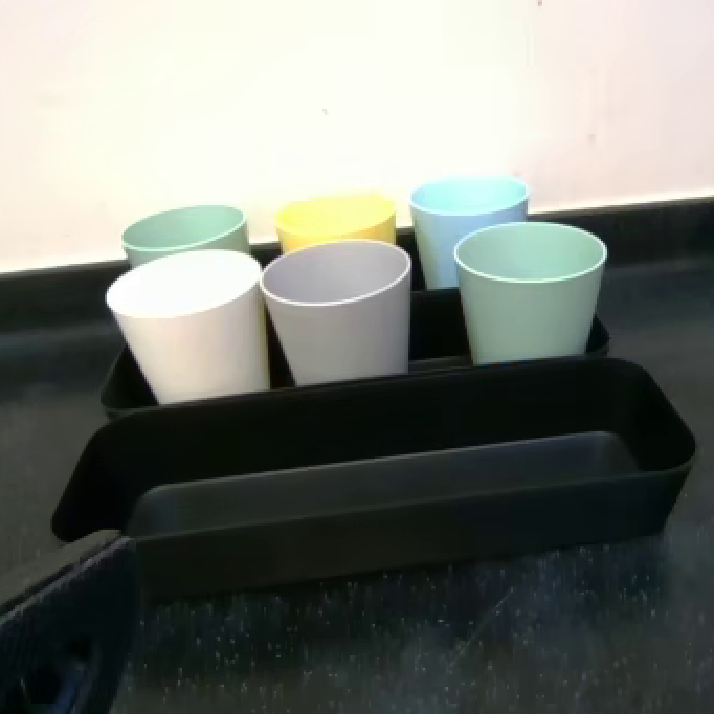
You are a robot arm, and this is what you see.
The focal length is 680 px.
Which one is farther, camera-wise: the black tray near (350,478) or the yellow cup?
a) the yellow cup
b) the black tray
-> a
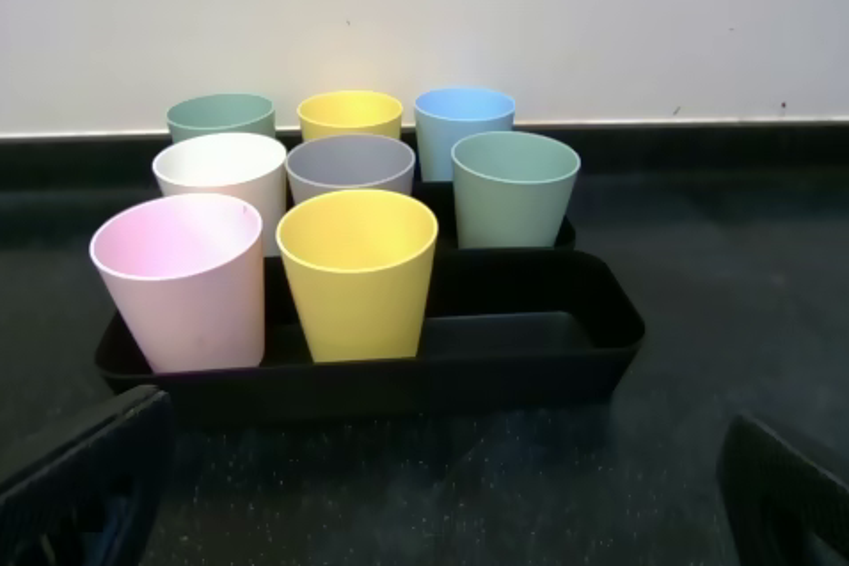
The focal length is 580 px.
Which one is farther, camera-wise: the yellow cup near (356,236) or the black tray near (533,323)?
a) the yellow cup
b) the black tray
-> b
